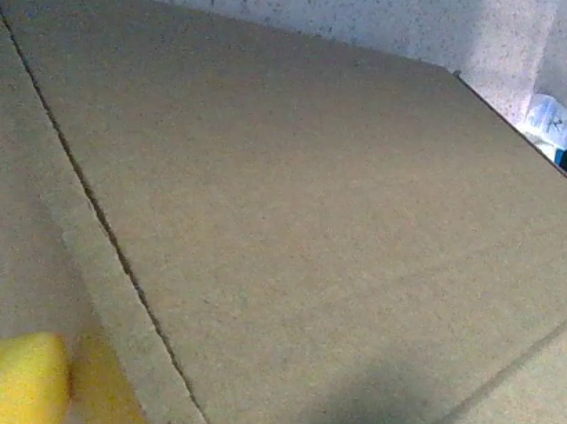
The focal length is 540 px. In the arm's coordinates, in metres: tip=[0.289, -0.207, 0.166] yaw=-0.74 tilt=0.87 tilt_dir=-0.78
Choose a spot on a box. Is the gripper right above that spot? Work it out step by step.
Box: at (318, 282)
Where the gripper would land: (252, 307)
Offset right in the image: about 0.021 m
Offset up in the image: about -0.008 m (as if seen from straight overhead; perspective puts the point's pixel above the landing spot)
Image right, in the arm's axes = (cos(yaw), sin(yaw)) = (cos(-0.74), sin(-0.74)) = (0.738, -0.674)
Image up, in the arm's axes = (-sin(yaw), cos(yaw)) = (0.674, 0.738)
Move = offset right * image right + offset up * image up = 0.021 * (0.738, -0.674) + (-0.008) * (0.674, 0.738) = (0.010, -0.020) m
Target = tip + move = (0.289, -0.207) + (0.010, -0.020) = (0.299, -0.227) m
Distance to move = sqrt(0.010^2 + (-0.020)^2) = 0.022 m
Lined up (within 0.02 m)? 0.022 >= 0.02, so no
